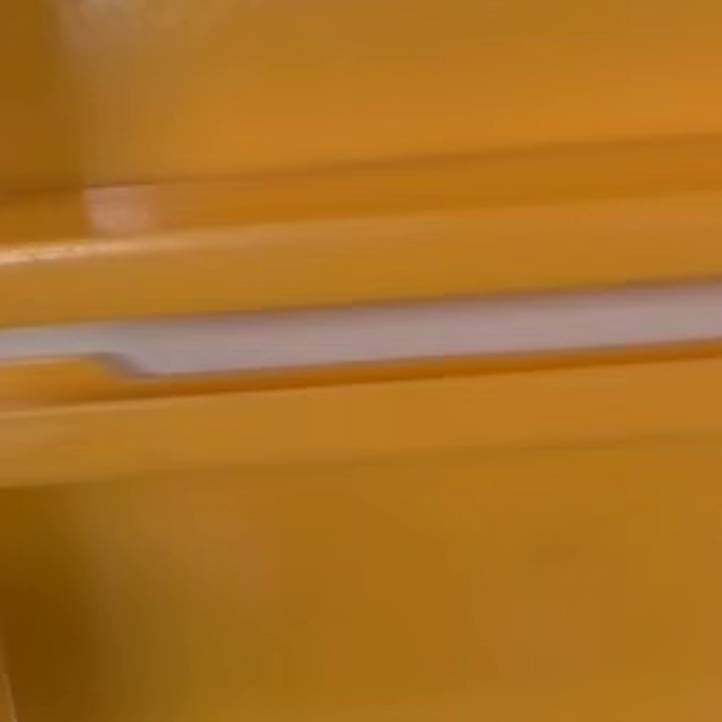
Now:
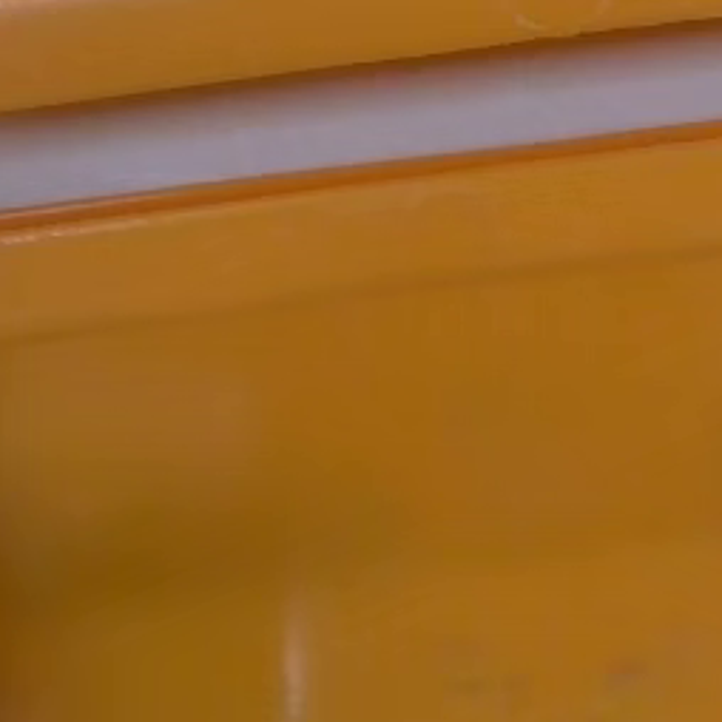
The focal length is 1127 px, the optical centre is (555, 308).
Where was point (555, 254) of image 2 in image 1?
[646, 429]
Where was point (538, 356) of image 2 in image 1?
[604, 512]
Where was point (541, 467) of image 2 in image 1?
[599, 604]
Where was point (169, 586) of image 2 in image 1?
[282, 691]
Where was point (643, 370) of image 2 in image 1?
[687, 528]
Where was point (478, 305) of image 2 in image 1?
[560, 468]
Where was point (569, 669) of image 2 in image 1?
out of view
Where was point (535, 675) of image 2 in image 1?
out of view
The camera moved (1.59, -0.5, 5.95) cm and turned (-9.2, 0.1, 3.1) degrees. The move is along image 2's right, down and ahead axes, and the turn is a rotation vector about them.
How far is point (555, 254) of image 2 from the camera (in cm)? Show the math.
In image 1: (646, 429)
Lens distortion: small
With the camera's turn undone = (646, 429) rotated by (9.2, -0.1, -3.1) degrees = (645, 243)
Shift in x = 645 - 555 = 90 px
Pixels from centre = 645 - 555 = 90 px
Depth = (focal length * move right - pixels from centre * move ahead) / shift = (1127 * 1.59 - 90 * 5.95) / 90 = (1791.93 - 535.5) / 90 = 1256.43 / 90 = 14.0 cm
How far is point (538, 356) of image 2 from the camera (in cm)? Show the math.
In image 1: (604, 512)
Lens distortion: small
With the camera's turn undone = (604, 512) rotated by (9.2, -0.1, -3.1) degrees = (607, 326)
Shift in x = 607 - 538 = 69 px
Pixels from centre = 607 - 555 = 52 px
Depth = (focal length * move right - pixels from centre * move ahead) / shift = (1127 * 1.59 - 52 * 5.95) / 69 = (1791.93 - 309.4) / 69 = 1482.53 / 69 = 21.5 cm
